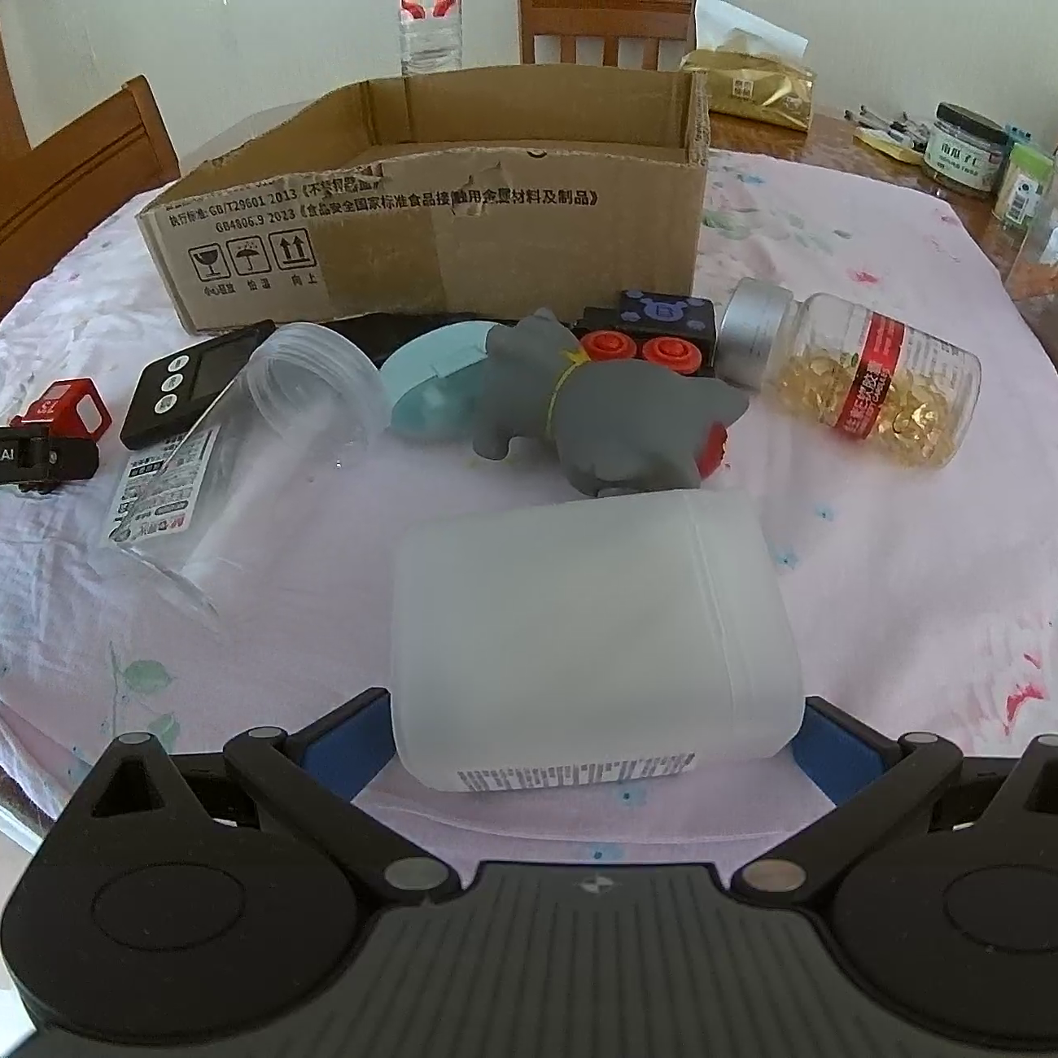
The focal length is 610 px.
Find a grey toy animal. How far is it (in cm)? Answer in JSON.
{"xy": [623, 424], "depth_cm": 15.6}
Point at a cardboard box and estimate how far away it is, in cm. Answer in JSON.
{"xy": [496, 189], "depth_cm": 18.3}
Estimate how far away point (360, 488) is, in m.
0.19
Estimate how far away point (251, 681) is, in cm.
15.2
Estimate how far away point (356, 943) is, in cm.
4.4
